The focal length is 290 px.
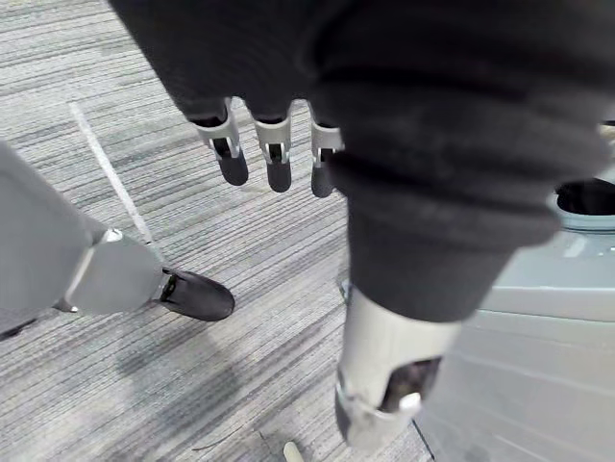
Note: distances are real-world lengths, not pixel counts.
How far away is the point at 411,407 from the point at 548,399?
29.0 centimetres

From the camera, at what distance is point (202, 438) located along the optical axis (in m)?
0.487

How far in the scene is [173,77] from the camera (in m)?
0.068

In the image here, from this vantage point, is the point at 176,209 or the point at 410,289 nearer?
the point at 410,289

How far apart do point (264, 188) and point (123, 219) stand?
0.836ft

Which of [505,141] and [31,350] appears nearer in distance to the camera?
[505,141]

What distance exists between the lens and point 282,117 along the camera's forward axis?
105mm

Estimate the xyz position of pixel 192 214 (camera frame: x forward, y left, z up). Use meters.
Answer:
(0.535, 0.225, 0.050)

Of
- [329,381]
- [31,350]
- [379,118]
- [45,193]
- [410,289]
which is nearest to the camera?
[379,118]

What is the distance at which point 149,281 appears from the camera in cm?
31.3

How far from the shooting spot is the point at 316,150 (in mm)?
143

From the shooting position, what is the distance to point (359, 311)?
0.256 ft

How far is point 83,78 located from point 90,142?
129 mm

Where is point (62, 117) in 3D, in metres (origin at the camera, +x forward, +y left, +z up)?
(0.497, 0.435, 0.213)

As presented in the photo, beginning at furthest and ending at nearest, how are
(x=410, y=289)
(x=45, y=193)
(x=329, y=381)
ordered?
(x=329, y=381), (x=45, y=193), (x=410, y=289)

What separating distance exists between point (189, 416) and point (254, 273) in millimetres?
258

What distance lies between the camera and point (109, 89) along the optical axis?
1.733 ft

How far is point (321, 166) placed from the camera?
143mm

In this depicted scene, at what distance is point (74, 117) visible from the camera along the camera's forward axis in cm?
50.3

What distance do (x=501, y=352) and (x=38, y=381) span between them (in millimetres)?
624

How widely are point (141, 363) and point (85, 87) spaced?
19.53 inches

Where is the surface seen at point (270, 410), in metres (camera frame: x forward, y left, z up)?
(0.531, 0.080, -0.310)

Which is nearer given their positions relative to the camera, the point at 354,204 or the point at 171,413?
the point at 354,204
